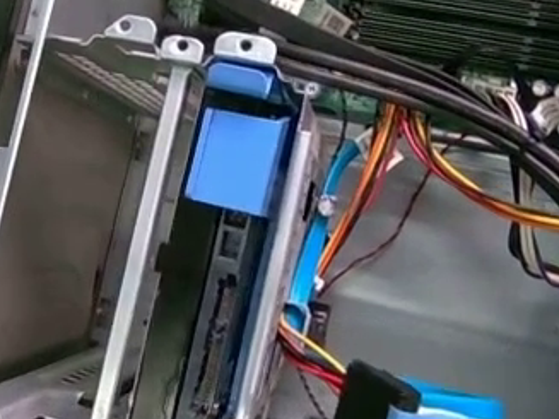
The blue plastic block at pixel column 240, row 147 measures 23 mm across.
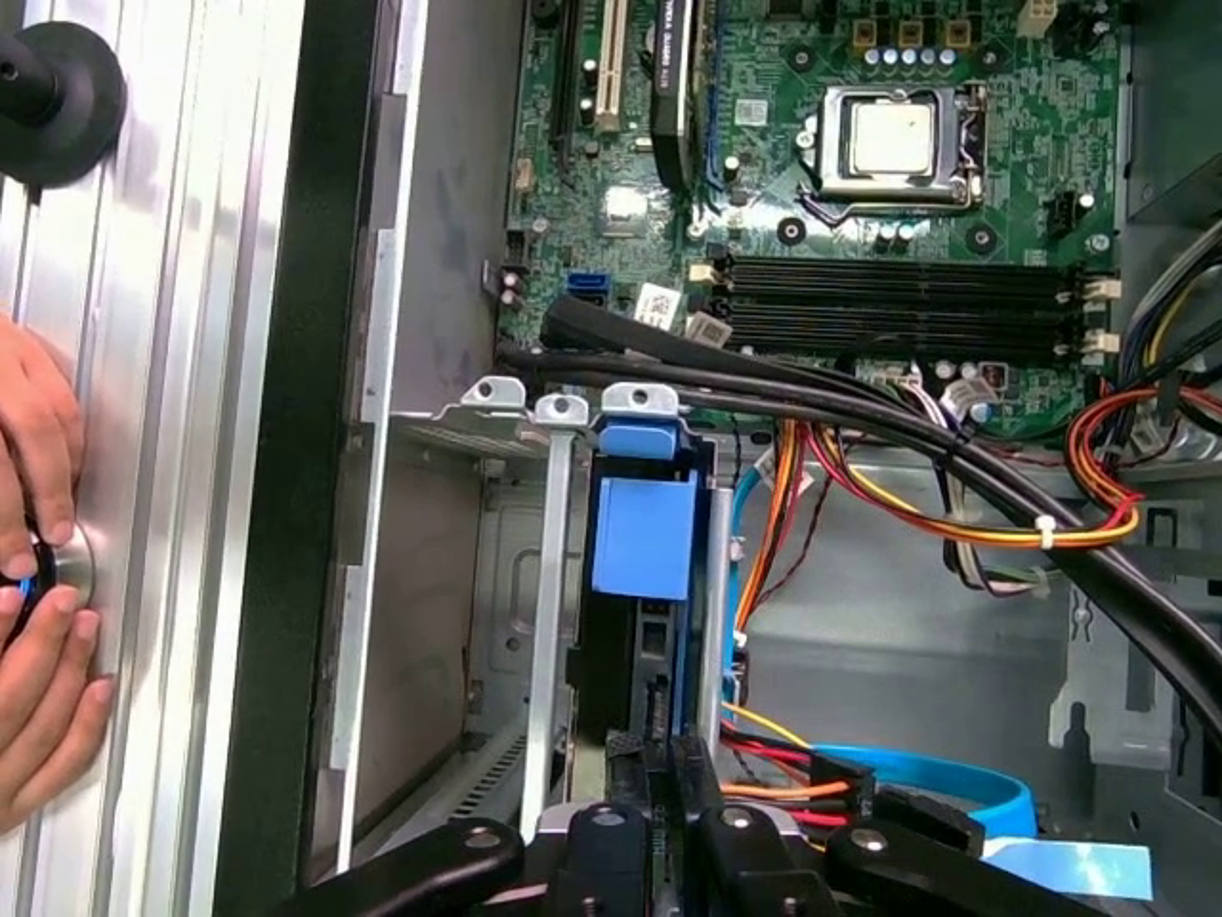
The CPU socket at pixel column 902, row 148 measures 68 mm across.
